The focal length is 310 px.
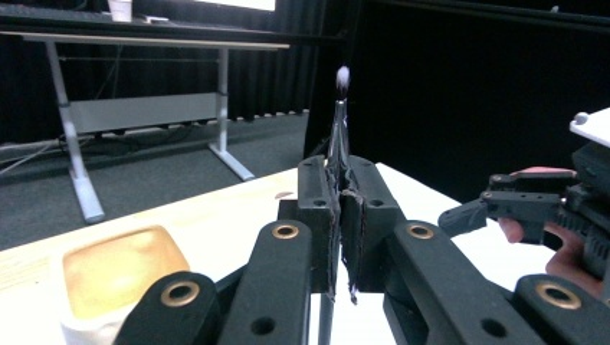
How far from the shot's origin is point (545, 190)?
23.6cm

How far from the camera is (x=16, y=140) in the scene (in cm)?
167.1

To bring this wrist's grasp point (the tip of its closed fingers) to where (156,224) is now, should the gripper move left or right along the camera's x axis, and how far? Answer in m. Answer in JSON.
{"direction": "left", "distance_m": 0.133}

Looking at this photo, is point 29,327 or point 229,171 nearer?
point 29,327

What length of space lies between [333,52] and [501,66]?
699 mm

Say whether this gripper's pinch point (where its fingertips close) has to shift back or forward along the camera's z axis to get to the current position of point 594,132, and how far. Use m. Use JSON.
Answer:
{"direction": "forward", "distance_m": 0.065}

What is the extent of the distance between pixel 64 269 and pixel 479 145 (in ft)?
4.038

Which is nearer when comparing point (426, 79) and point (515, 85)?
point (515, 85)

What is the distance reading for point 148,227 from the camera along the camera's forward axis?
0.844 feet

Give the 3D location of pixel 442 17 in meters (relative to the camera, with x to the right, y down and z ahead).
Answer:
(0.505, -0.571, 1.143)

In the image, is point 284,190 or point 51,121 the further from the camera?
point 51,121

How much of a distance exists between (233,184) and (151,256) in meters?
1.414

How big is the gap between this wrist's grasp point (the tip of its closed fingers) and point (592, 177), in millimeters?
187

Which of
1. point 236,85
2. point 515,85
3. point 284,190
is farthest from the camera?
point 236,85

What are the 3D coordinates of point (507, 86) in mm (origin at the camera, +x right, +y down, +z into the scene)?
(668, -284, 1026)

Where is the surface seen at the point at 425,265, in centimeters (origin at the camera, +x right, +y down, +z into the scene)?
(2.4, 1.8, 6.1)

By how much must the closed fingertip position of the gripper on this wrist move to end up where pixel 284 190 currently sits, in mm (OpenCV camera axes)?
(-48, 25, 460)

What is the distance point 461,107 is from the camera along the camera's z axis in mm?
1156

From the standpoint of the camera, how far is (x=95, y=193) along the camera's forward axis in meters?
1.448

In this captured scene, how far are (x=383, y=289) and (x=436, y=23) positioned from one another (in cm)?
132.1

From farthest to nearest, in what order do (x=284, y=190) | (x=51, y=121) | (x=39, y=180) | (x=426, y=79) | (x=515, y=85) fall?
(x=51, y=121)
(x=39, y=180)
(x=426, y=79)
(x=515, y=85)
(x=284, y=190)

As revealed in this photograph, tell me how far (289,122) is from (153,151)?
1105mm

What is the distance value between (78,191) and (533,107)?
1.806m

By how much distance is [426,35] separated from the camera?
1.205 m

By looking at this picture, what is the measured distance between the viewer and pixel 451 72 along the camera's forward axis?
1162mm

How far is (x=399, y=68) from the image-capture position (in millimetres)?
1329

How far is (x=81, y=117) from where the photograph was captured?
4.581 feet
